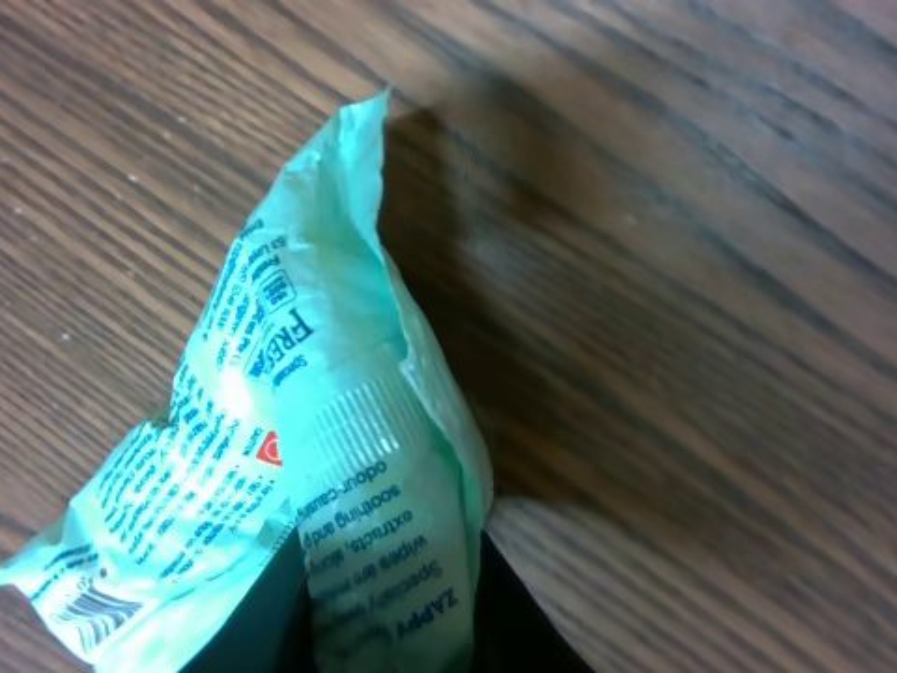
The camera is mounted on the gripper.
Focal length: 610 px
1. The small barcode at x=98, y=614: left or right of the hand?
left
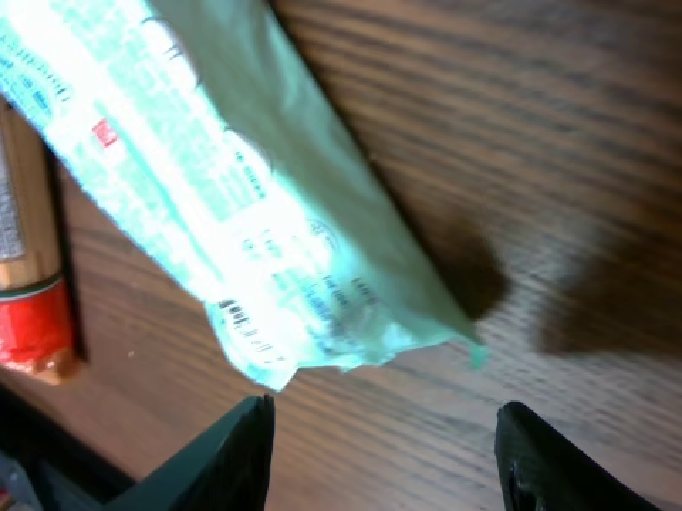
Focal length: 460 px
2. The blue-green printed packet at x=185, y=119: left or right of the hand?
left
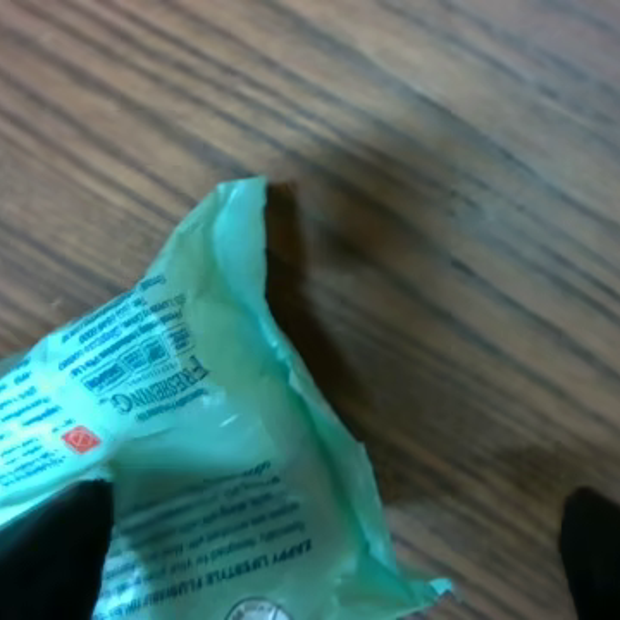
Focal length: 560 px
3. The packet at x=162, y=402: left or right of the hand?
left
